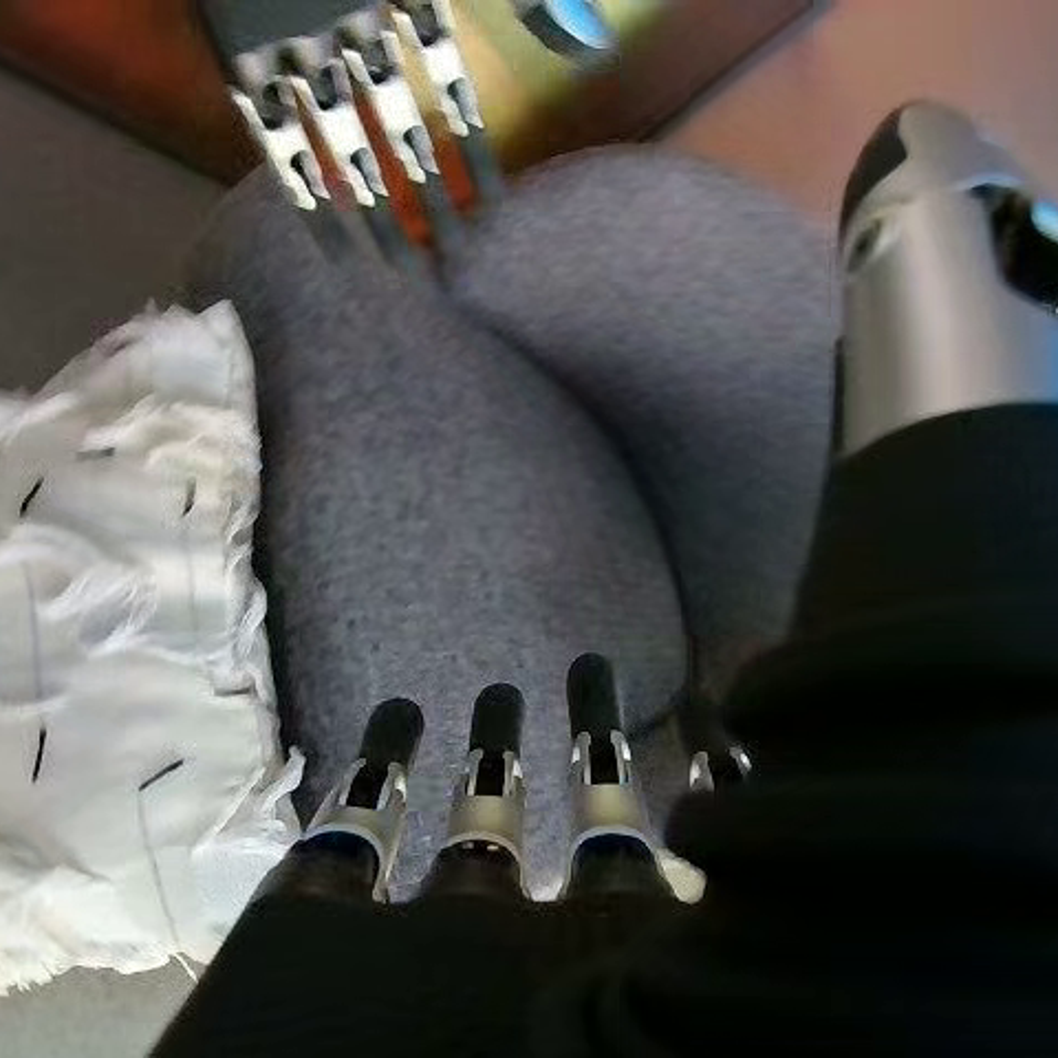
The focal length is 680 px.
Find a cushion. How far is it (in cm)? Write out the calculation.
Pixel: (45, 596)
Edge pixels: (73, 358), (73, 966)
Span in the image = 966 - 358 = 608 px
Physical span ~ 36.5 cm
Distance from the camera = focal length * physical span / span in the image = 680 * 36.5 / 608 = 40.8 cm
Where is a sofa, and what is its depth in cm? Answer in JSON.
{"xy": [441, 508], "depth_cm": 54.9}
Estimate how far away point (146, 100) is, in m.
1.03
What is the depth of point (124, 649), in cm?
38.2
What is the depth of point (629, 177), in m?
0.70
